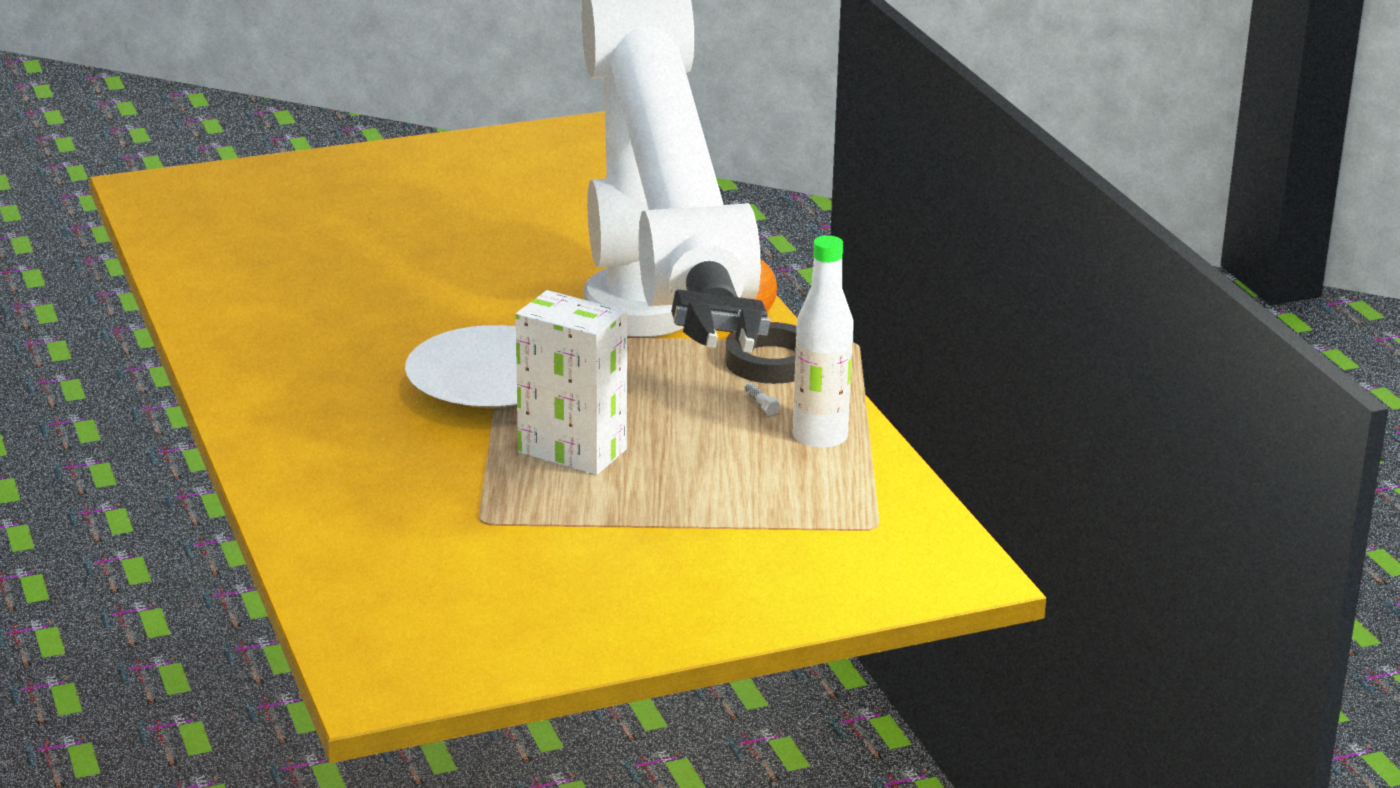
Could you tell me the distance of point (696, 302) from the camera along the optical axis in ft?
8.712

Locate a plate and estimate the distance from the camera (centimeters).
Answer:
(468, 366), 301.5 centimeters

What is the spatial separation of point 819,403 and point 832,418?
0.024 meters

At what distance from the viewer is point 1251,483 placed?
2.897m

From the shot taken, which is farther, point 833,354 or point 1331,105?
point 1331,105

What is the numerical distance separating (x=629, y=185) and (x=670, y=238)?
0.290 m

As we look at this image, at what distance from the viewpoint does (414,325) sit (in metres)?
3.116

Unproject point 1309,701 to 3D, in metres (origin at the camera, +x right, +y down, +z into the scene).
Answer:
(0.654, 0.330, 2.853)

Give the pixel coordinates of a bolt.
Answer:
(764, 400)

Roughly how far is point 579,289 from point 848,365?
483 mm

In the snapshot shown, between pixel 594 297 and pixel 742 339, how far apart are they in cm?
51.1

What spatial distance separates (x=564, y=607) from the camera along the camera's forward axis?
2.593m

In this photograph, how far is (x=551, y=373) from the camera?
2783 millimetres

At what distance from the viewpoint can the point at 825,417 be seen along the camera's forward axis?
9.370 feet

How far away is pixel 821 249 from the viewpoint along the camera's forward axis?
277.9 centimetres

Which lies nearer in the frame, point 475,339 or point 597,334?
point 597,334

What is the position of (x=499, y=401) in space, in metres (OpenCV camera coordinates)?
(-0.222, 0.008, 2.944)

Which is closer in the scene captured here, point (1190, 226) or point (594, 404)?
point (594, 404)

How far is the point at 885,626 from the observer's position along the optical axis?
2573 mm
